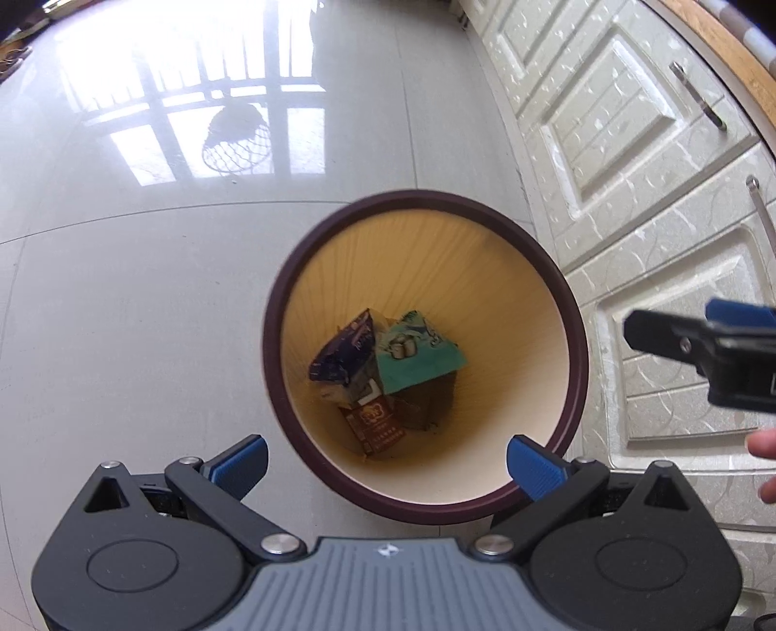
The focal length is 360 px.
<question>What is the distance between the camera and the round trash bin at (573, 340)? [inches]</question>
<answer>Approx. 10.8in.</answer>
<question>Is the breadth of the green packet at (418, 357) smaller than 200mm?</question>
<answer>Yes.</answer>
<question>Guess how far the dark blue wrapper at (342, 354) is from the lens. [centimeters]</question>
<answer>Approx. 45.0cm.</answer>
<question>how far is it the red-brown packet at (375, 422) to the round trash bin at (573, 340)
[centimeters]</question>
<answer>Approx. 27.9cm.</answer>
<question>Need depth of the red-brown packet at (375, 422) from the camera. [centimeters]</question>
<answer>Approx. 47.1cm.</answer>
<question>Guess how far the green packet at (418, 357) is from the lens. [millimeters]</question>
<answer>Approx. 436mm.</answer>
